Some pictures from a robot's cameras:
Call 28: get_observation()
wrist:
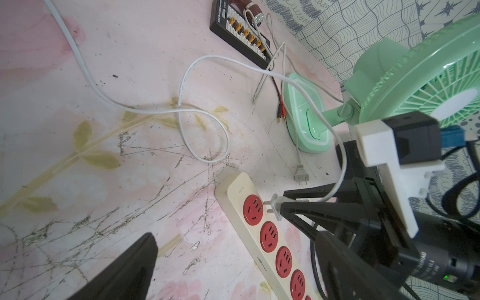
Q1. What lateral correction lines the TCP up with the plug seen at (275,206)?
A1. right 0.048 m

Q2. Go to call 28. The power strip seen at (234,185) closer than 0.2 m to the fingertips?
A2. yep

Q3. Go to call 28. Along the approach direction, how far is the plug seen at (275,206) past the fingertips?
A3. 0.091 m

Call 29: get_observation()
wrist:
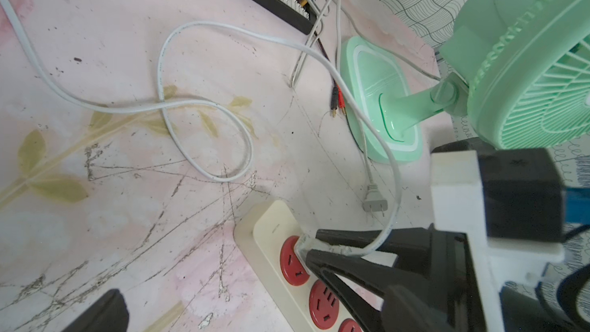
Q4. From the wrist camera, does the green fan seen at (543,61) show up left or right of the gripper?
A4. right

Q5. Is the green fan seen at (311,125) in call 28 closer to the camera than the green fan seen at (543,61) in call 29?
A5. nope

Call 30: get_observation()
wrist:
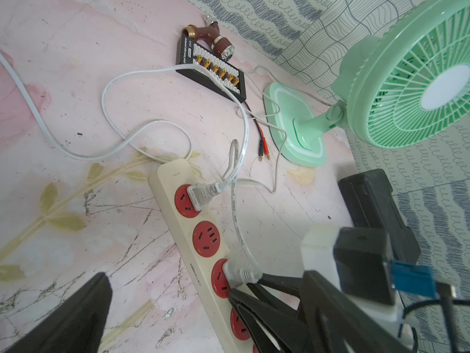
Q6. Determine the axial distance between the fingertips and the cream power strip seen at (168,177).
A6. 0.138 m

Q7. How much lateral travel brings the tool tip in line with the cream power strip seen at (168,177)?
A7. left 0.043 m

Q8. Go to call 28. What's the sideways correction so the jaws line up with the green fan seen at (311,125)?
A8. right 0.187 m

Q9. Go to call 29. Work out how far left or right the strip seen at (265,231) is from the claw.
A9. right 0.008 m

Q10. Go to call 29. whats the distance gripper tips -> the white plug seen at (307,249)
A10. 0.127 m

